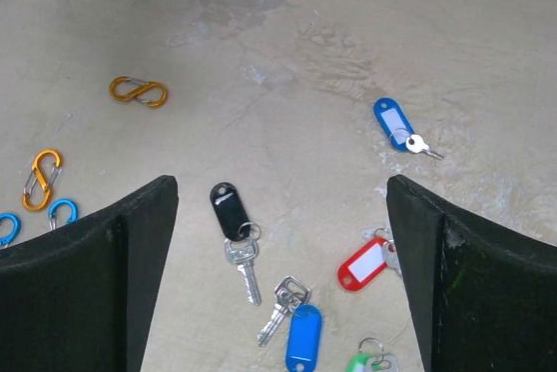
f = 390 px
Pushing the red tag seen at x=363, y=264 from its right side in the image, would it travel toward the edge or the middle of the photo?
the middle
After turning the picture upside down, would the red tag seen at x=363, y=264 end up nearer the bottom edge than the blue tag seen at x=301, y=343?
yes
Suppose the black tag seen at x=226, y=205 gets towed away from the red tag seen at x=363, y=264. Which side of the black tag seen at x=226, y=205 is at the front, left or right?
left
